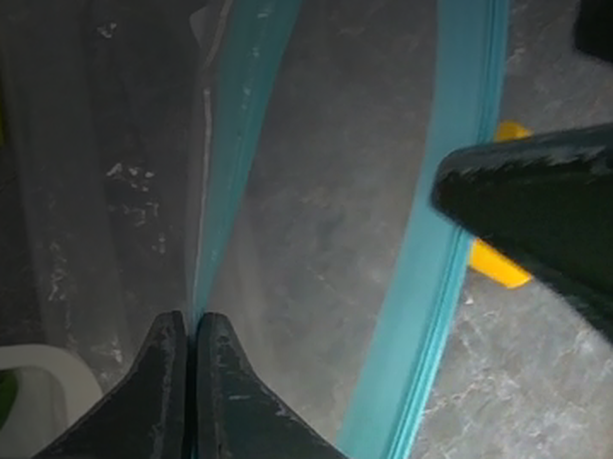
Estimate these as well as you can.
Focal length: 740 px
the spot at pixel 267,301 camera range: 30.6 centimeters.
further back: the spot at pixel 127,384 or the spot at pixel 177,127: The spot at pixel 177,127.
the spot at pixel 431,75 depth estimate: 34.5 centimeters.
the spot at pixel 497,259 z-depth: 31.6 centimeters.
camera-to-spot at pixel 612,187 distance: 10.7 centimeters.
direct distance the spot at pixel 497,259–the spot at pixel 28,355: 19.7 centimeters.
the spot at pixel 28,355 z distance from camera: 19.4 centimeters.
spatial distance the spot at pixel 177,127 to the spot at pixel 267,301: 8.1 centimeters.
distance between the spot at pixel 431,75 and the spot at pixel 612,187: 24.7 centimeters.
